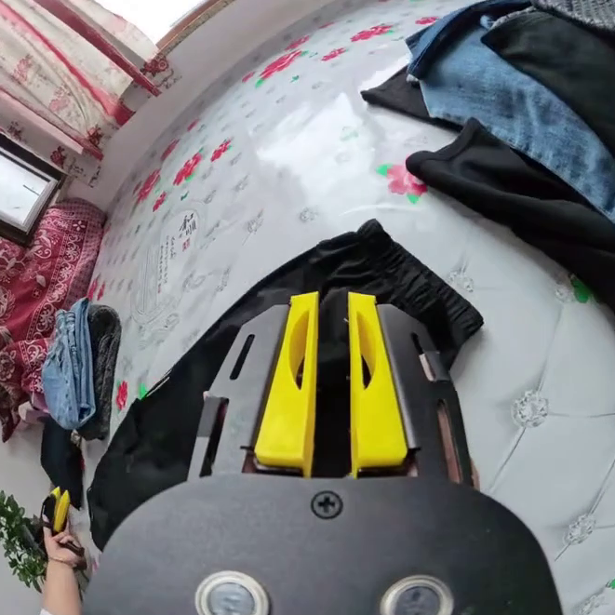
Query: I need to know which is nearer the camera, the spot at pixel (97, 251) or the spot at pixel (226, 130).
Result: The spot at pixel (226, 130).
Query: Compute the depth of the spot at pixel (197, 270) in camera coordinates. (in cm) Roughly is fine. Say it as you would aloud.
Result: Fifty-four centimetres.
Query: Give me the depth of the spot at pixel (530, 201). (in cm) Roughly is fine. Say it as you would aloud.
Result: Eighteen centimetres.
